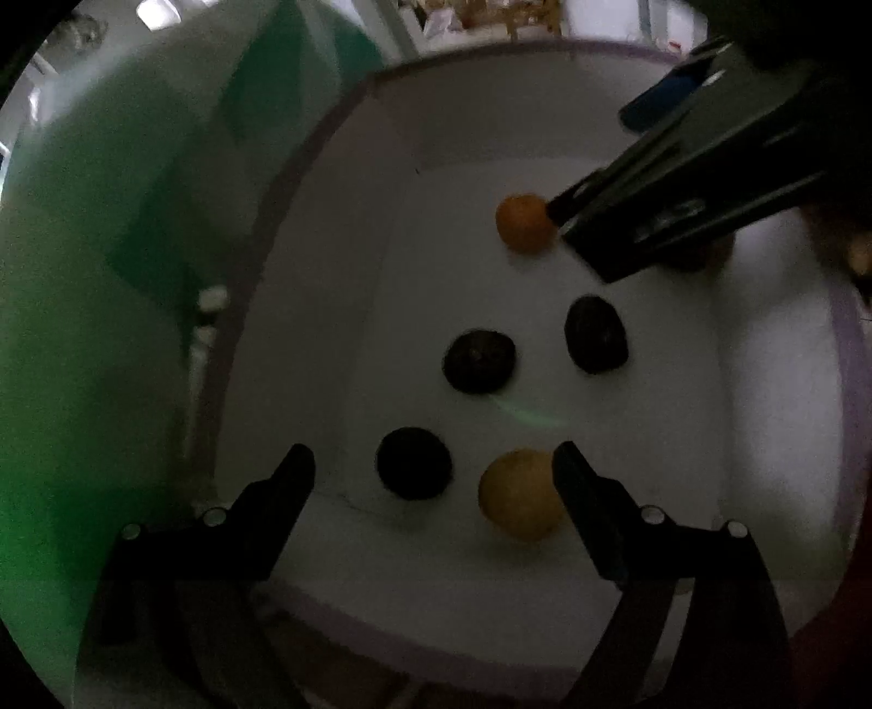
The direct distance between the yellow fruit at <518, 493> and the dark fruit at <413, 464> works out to 62 mm.
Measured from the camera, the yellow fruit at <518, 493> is 138 mm away.
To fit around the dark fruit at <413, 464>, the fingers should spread 43 mm.
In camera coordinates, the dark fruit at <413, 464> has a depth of 175 mm.
